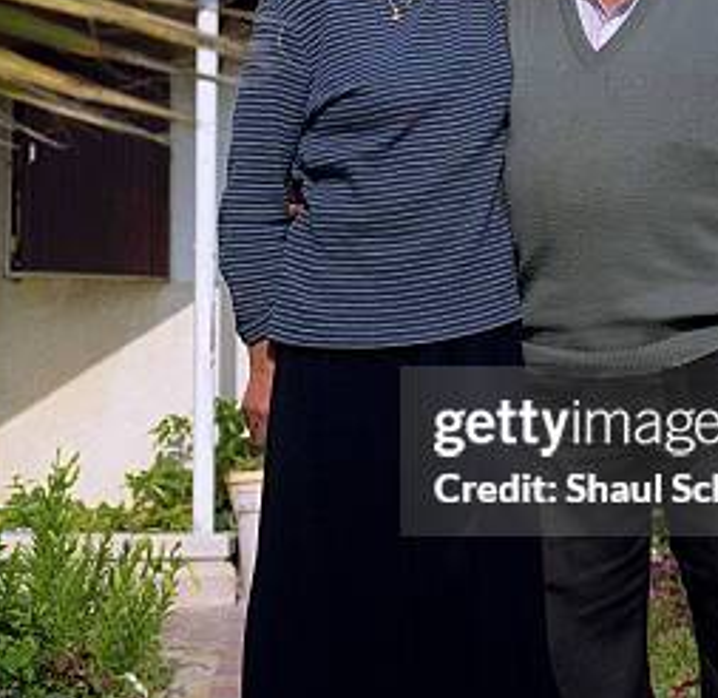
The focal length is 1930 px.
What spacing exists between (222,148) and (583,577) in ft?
23.2

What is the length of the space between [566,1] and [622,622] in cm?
110

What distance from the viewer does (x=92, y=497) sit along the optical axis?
33.8 ft

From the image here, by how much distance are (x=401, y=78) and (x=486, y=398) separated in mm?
578

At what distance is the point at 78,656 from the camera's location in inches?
203

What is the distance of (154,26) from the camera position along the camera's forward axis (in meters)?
1.53

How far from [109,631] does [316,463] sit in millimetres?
2330

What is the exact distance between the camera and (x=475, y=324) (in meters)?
3.36

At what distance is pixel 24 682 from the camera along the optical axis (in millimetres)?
4012

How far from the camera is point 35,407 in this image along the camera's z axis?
1040 centimetres

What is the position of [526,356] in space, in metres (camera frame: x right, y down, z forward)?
(0.29, 0.01, 3.41)

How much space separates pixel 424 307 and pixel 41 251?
6.73 meters

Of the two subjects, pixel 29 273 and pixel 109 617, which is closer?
pixel 109 617

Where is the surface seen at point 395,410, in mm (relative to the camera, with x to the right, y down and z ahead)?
(64, 105, 3421)

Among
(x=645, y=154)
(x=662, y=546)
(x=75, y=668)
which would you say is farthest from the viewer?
(x=662, y=546)

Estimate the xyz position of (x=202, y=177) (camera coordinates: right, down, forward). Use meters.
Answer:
(-0.74, -0.81, 9.07)

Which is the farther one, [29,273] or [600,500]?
[29,273]

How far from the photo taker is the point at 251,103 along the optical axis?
3480 mm

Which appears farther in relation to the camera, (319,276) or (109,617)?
(109,617)

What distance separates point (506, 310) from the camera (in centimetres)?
339

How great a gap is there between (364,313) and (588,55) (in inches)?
23.6

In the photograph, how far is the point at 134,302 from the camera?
10390 mm

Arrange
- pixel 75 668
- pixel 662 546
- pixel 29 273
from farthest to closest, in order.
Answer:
pixel 29 273
pixel 662 546
pixel 75 668
